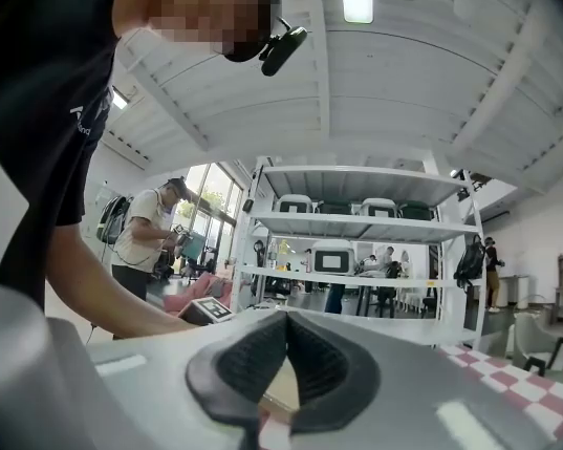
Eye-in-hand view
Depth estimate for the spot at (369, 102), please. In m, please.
1.55 m
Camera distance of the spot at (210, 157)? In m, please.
2.61 m
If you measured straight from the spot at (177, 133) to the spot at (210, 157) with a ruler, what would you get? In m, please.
0.84 m
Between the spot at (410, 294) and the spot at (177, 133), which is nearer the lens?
the spot at (177, 133)
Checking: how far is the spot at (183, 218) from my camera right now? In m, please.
4.96 m
